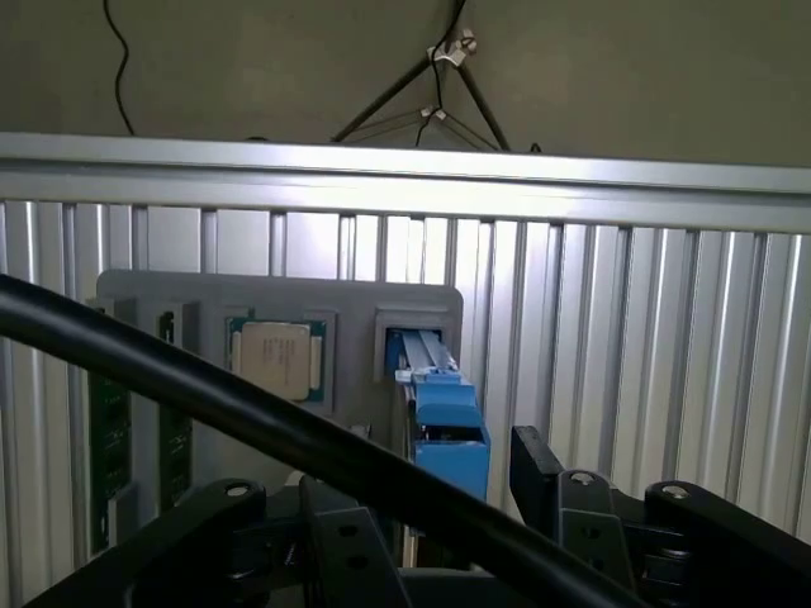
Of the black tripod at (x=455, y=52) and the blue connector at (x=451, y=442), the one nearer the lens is the blue connector.
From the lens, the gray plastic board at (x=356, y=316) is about 10.9 in away.
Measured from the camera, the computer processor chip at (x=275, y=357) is 10.5 in away.
